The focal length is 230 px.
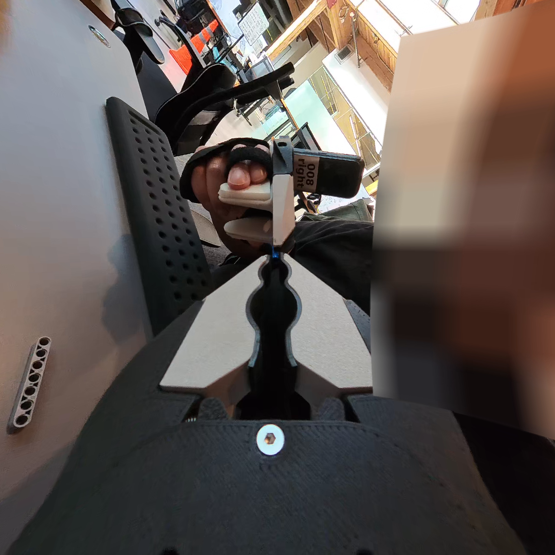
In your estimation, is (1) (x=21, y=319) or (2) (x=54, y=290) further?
(2) (x=54, y=290)

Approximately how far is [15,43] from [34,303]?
1.087 ft

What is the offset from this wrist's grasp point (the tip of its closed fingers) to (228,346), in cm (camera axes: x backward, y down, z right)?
(7.7, 3.7, -1.5)

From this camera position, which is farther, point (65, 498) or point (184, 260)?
point (184, 260)

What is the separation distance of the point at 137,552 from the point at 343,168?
0.286 meters

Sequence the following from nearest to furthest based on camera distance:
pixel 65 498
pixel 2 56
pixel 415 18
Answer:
pixel 65 498, pixel 2 56, pixel 415 18

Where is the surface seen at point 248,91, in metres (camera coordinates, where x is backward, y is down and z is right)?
(-0.869, -0.695, -0.109)

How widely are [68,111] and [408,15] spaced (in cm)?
601.9

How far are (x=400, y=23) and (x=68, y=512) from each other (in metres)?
6.207

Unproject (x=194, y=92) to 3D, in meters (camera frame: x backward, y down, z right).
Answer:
(-0.893, -0.710, -0.317)

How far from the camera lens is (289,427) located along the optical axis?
52 millimetres

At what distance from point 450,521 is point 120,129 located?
0.457 metres

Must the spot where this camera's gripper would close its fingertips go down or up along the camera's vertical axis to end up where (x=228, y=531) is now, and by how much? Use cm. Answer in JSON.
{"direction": "down", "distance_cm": 5.7}

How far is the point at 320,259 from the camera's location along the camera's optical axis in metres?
0.369

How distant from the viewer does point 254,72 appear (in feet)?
11.787

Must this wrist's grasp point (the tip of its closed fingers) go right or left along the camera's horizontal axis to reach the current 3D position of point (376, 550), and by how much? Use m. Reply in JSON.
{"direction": "right", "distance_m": 0.016}

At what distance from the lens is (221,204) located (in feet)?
0.774

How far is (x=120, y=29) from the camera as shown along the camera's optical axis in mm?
760

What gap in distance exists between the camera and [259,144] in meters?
0.223

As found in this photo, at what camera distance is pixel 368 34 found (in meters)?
4.842

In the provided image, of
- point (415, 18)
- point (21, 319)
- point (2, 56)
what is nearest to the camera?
point (21, 319)

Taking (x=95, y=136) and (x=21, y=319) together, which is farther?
(x=95, y=136)

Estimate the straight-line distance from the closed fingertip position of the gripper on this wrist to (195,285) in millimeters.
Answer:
182

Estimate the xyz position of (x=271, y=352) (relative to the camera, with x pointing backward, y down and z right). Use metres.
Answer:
(-0.310, 0.100, -0.008)

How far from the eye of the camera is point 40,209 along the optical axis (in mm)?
209

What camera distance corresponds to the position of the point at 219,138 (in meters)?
3.189

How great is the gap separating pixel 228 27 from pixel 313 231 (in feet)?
14.508
